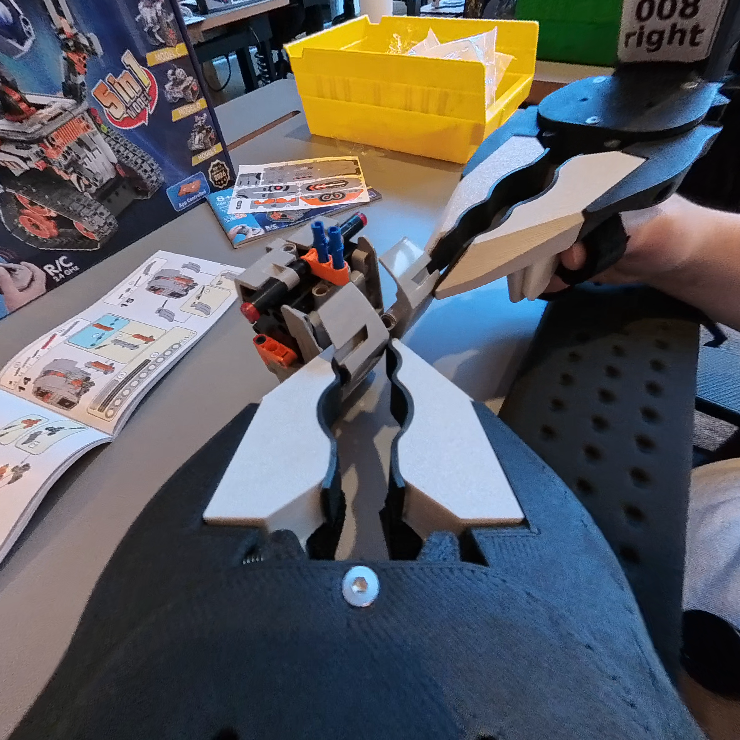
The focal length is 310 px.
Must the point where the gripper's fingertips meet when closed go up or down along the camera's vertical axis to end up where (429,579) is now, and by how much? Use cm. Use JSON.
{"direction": "down", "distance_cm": 4.9}

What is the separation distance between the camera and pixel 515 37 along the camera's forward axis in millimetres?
438

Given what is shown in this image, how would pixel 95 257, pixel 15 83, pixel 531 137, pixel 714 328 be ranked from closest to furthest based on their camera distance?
pixel 531 137 < pixel 15 83 < pixel 95 257 < pixel 714 328

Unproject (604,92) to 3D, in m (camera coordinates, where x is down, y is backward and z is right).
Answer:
(-0.140, -0.156, 0.118)

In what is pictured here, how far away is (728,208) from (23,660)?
4.177ft

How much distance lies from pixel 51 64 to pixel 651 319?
0.50m

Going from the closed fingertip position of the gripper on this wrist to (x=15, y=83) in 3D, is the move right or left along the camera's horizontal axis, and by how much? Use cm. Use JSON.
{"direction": "left", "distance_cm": 26.6}

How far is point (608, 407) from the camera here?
0.19 metres

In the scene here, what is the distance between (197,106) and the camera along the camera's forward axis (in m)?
0.34

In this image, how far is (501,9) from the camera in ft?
2.44

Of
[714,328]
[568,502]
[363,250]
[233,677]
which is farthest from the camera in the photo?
[714,328]

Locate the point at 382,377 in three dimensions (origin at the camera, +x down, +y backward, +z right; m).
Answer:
(0.006, -0.234, 0.009)

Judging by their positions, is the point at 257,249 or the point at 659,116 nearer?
the point at 659,116

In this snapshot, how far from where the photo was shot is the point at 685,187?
0.75 metres

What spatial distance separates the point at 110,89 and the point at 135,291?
17.6 cm

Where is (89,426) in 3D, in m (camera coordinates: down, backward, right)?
(0.040, -0.218, -0.196)

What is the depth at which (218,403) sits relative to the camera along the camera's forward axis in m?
0.23

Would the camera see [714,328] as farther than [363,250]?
Yes

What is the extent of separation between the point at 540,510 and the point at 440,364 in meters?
0.18

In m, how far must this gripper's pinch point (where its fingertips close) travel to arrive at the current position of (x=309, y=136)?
0.51

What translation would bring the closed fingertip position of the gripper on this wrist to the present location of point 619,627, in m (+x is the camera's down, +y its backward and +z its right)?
(0.055, 0.104, 0.040)

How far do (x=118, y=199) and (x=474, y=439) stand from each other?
0.42 m

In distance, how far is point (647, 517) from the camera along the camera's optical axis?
0.15 m

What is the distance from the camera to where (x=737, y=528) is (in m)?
0.17

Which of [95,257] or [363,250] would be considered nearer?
[363,250]

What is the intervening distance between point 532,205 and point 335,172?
0.36 m

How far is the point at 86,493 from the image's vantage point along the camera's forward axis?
0.19 meters
